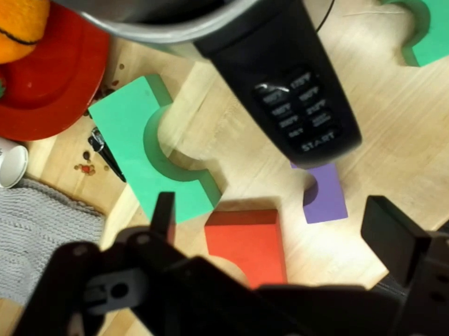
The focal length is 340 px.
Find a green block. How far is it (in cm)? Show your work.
Location: (126, 113)
Opposite edges: (121, 88), (191, 218)
Apparent size = √((191 - 121)² + (218 - 88)²) = 148 px
Physical size ≈ 15.1 cm
Depth = focal length · physical size / apparent size = 340 · 15.1 / 148 = 34.7 cm
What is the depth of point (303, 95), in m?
0.142
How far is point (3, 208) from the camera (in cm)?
45.1
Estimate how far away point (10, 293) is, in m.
0.495
